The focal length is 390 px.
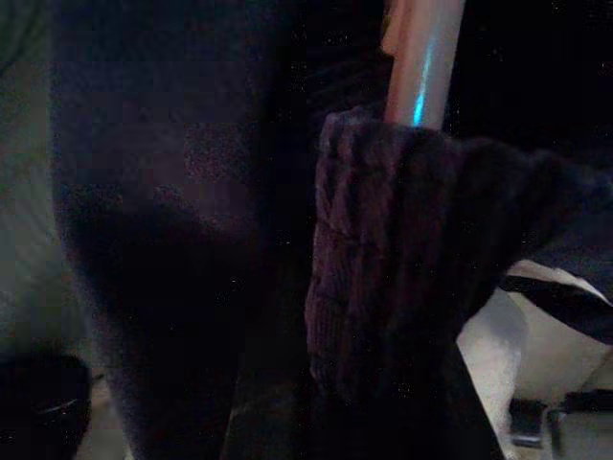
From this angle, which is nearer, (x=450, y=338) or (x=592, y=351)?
(x=450, y=338)

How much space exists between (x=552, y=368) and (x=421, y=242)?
0.69 m

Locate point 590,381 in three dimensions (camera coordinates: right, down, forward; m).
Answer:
(0.424, 0.234, 0.581)

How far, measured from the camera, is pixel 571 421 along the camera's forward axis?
0.34 m

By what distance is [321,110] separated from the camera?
0.254 feet

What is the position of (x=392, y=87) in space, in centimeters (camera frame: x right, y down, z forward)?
(1.3, -2.2, 6.1)

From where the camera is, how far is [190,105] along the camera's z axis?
0.07 m

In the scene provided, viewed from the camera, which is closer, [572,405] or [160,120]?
[160,120]

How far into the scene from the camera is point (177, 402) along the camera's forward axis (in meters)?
0.09

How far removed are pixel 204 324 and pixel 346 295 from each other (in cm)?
4.4

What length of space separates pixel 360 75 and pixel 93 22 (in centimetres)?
4.8

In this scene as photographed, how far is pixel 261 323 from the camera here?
0.07 metres

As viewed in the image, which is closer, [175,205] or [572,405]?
[175,205]

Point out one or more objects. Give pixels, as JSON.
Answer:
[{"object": "pink hanger bar", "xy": [421, 57]}]

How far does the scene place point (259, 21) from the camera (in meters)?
0.07

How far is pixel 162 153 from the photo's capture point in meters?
0.07

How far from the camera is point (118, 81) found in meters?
0.06
